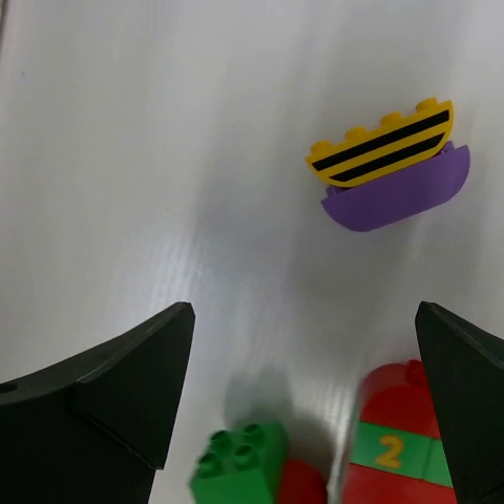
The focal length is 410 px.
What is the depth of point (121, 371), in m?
0.093
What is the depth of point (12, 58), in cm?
21.5
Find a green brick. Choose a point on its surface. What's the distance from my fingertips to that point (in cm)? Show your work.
Where the fingertips would meet: pixel (303, 317), depth ≈ 14.9 cm
Green brick: pixel (239, 463), depth ≈ 16.4 cm
Ahead = object depth - fingertip depth = 16.4 - 14.9 = 1.5 cm
Right of the fingertips ≈ -2.6 cm
Down from the fingertips ≈ 6.1 cm
Distance = sqrt(ahead^2 + right^2 + down^2) = sqrt(1.5^2 + (-2.6)^2 + 6.1^2) = 6.8 cm
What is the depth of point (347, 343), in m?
0.204
